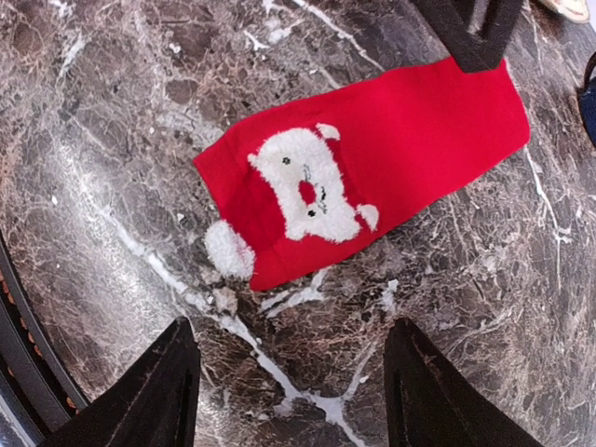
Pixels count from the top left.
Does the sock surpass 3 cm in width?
Yes.
